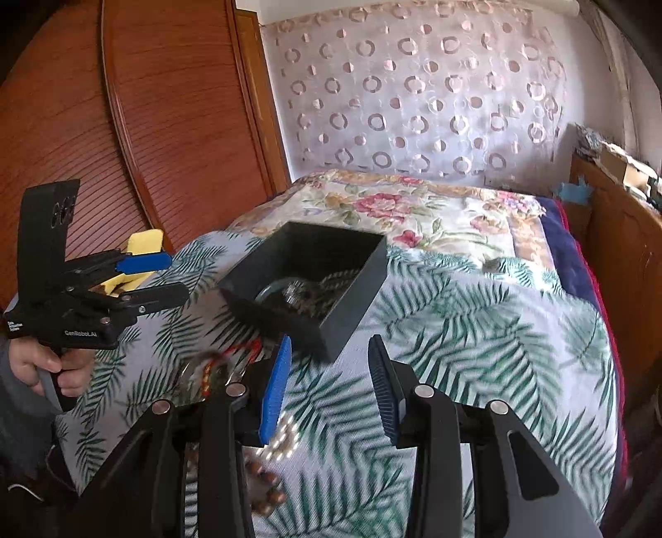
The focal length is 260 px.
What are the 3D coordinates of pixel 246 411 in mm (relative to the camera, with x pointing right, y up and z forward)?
(-27, -42, 70)

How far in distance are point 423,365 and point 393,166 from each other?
2.003m

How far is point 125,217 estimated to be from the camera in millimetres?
696

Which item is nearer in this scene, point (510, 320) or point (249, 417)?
point (249, 417)

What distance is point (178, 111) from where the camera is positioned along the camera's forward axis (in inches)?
28.85

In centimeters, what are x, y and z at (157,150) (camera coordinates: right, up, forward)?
(-66.0, 49.2, 71.8)

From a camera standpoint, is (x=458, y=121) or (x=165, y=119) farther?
(x=458, y=121)

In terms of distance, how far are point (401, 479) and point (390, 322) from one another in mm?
143

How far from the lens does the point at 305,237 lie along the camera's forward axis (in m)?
0.304

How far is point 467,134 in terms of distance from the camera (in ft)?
4.753

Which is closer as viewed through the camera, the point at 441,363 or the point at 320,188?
the point at 441,363

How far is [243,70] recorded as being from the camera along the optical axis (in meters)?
0.926

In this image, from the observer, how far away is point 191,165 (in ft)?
2.907

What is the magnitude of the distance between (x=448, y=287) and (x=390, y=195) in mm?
997

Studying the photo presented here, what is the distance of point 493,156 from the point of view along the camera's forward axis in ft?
4.743

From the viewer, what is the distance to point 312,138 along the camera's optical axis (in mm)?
1997

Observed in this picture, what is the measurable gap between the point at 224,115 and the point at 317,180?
61.7 cm
